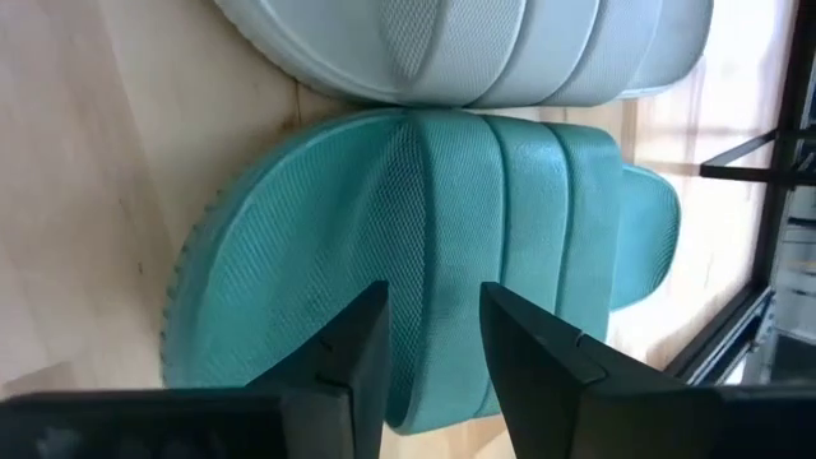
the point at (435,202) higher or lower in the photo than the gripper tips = higher
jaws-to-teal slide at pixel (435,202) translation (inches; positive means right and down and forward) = (-0.1, -1.0, 0.2)
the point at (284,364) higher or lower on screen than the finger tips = lower
